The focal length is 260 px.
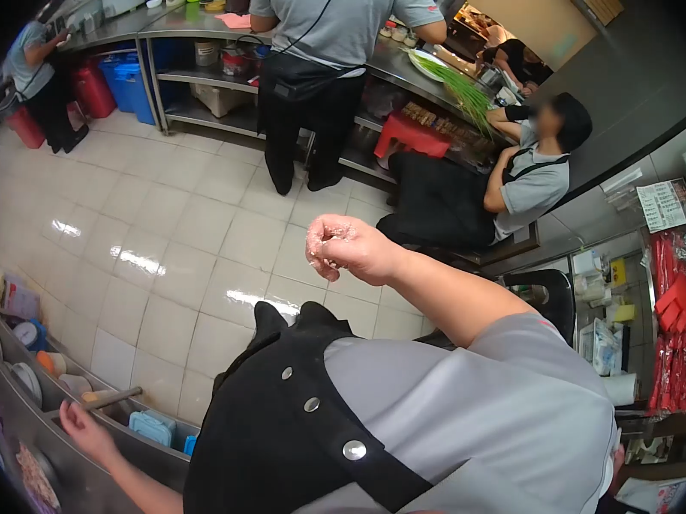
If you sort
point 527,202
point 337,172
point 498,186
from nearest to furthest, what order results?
point 527,202 < point 498,186 < point 337,172

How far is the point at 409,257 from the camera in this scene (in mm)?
326

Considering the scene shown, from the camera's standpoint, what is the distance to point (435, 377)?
6.79 inches

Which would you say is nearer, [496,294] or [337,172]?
[496,294]

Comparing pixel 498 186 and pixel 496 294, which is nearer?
pixel 496 294

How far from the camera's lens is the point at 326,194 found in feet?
5.160

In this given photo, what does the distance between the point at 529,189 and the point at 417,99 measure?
0.623 meters

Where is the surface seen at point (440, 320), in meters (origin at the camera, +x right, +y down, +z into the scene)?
(0.129, 0.084, 0.325)

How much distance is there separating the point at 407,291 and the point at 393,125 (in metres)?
1.077

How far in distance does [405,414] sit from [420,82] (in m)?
1.230

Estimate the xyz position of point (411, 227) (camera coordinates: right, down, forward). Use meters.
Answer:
(0.295, -0.128, 1.104)

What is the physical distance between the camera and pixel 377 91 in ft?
3.331

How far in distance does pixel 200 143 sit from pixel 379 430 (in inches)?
69.79

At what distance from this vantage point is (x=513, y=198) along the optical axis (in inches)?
30.95

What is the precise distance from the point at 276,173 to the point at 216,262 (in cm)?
54.5

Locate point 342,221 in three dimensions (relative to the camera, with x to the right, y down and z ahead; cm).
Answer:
(-0.1, -4.3, 32.2)

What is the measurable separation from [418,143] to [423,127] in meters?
0.097

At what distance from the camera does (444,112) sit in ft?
3.298

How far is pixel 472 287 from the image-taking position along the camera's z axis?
314 mm

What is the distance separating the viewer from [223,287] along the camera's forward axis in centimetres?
118.6

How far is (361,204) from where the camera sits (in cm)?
157.4

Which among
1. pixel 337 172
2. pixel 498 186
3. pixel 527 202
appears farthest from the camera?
pixel 337 172
